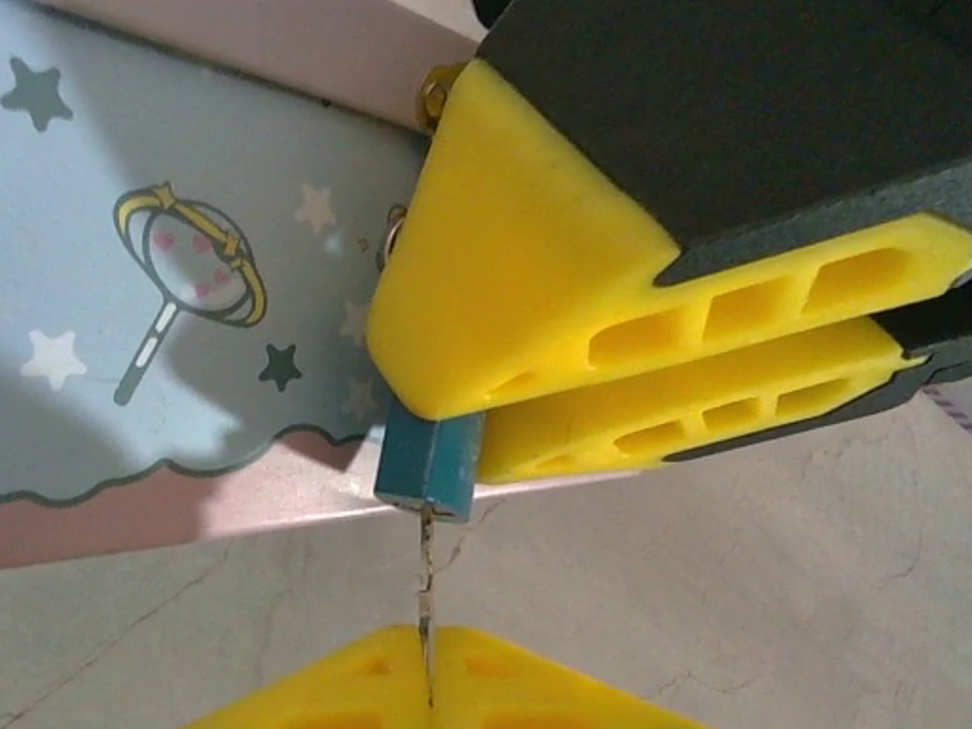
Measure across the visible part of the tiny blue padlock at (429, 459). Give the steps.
True span ~ 1.2 cm
Opposite edges: (382, 450), (475, 468)
Apparent span = sqrt((475 - 382)**2 + (468 - 450)**2) = 95 px
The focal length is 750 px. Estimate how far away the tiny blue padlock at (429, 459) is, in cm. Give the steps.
Depth = focal length * true span / apparent span = 750 * 1.2 / 95 = 9.5 cm
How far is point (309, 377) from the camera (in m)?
0.105
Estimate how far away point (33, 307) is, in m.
0.083
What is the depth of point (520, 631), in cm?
22.5
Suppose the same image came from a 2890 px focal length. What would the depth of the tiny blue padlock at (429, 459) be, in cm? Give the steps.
Depth = focal length * true span / apparent span = 2890 * 1.2 / 95 = 36.5 cm
